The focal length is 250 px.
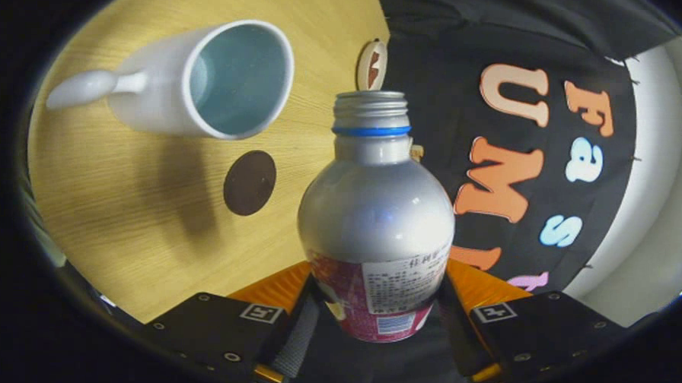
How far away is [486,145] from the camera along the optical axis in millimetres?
758

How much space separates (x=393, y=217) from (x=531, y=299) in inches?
2.96

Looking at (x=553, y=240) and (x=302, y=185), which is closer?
(x=302, y=185)

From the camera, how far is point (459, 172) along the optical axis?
0.804 metres

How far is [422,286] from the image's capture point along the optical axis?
0.331 ft

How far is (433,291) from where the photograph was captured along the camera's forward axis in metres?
0.111

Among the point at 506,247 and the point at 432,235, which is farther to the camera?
the point at 506,247

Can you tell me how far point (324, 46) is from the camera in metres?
0.387

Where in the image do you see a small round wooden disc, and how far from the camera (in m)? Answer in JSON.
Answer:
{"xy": [372, 65], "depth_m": 0.618}

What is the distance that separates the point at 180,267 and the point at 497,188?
0.935m

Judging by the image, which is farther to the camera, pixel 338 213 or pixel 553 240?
pixel 553 240

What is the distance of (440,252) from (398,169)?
4.5cm

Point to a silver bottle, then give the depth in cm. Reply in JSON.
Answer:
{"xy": [375, 216], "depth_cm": 8.6}

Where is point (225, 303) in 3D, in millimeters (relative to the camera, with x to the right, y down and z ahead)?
(-51, 56, 85)

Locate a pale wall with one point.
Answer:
(670, 154)

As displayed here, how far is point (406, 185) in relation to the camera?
0.299 feet

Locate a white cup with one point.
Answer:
(215, 77)

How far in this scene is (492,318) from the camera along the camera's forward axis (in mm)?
66

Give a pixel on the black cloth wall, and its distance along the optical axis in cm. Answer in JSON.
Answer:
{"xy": [488, 26], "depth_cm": 61.8}

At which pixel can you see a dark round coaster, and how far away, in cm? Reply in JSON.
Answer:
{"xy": [249, 182], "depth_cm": 32.2}

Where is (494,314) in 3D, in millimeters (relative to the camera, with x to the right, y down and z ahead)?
(55, 58, 68)

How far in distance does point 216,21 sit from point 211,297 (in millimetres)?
269

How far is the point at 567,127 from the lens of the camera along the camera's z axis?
0.617 meters
